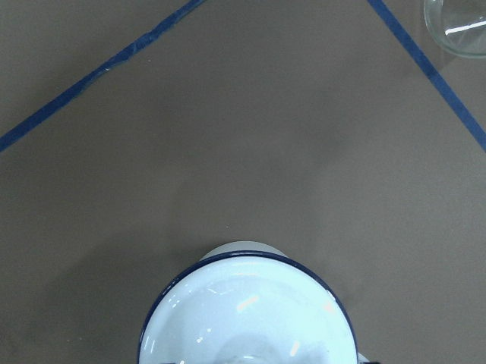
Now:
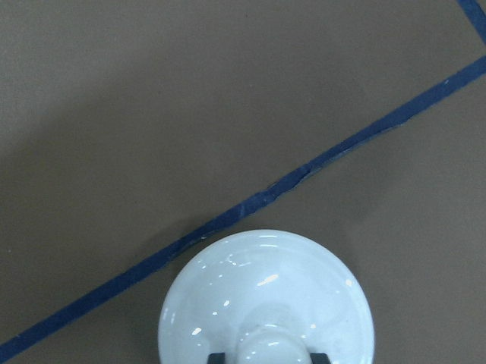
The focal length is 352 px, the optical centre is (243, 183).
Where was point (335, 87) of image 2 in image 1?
out of view
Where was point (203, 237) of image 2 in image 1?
[107, 69]
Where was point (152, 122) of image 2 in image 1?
out of view
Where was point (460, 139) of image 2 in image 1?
out of view
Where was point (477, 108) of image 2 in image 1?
out of view
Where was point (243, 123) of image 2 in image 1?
out of view
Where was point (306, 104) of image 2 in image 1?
out of view
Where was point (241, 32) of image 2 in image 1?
out of view
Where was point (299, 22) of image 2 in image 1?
out of view
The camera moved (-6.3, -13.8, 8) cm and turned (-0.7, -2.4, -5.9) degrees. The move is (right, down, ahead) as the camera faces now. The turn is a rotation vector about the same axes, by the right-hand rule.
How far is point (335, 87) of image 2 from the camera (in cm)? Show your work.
In image 1: out of view, so can't triangulate
Estimated depth ≈ 20.2 cm
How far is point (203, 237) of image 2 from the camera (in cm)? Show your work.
In image 1: (107, 69)
Lens distortion: small
With the camera's turn undone = (107, 69) rotated by (0.7, 2.4, 5.9) degrees = (136, 53)
Shift in y = 53 - 237 = -184 px
Pixels from centre = 53 - 183 = -130 px
Depth = (focal length × move down - pixels from centre × move ahead) / shift = (352 × (-13.8) - (-130) × 8) / (-184) = (-4857.6 - (-1040)) / (-184) = -3817.6 / (-184) = 20.7 cm
